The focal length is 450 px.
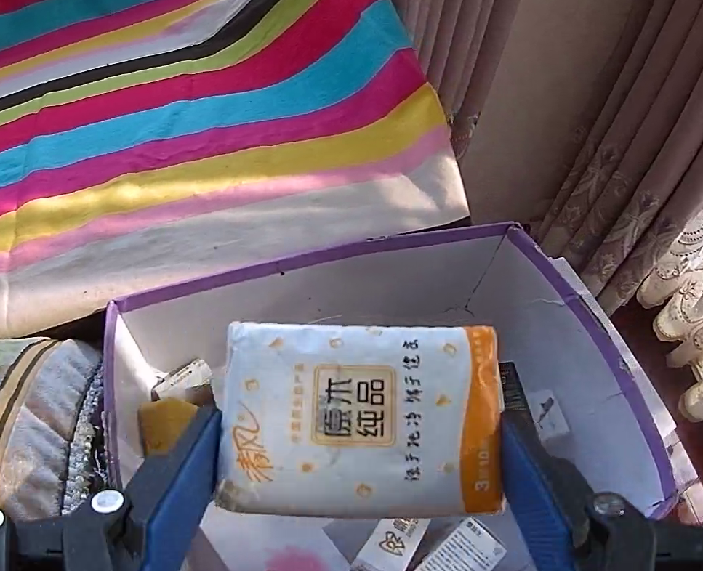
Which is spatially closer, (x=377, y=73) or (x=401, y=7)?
(x=377, y=73)

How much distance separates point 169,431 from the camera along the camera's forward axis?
0.836 ft

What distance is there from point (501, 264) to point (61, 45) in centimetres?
65.6

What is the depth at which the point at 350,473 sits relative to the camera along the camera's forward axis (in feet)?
0.327

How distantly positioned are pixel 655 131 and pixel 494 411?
83.5 centimetres

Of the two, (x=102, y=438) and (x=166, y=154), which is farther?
(x=166, y=154)

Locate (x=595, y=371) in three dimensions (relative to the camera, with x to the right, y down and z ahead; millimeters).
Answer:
(174, 61, 282)

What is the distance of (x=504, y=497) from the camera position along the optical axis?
0.333 feet

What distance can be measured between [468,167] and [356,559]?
795 mm

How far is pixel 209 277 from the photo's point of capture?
0.872 ft

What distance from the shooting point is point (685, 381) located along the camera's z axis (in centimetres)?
86.3

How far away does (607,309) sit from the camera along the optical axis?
3.183ft

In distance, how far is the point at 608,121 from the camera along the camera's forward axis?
2.577 ft

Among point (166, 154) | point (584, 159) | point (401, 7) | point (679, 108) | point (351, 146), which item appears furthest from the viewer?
point (584, 159)

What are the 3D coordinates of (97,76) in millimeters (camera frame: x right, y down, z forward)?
(-302, -248, 426)

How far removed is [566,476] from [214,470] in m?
0.083

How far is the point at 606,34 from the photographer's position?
668 millimetres
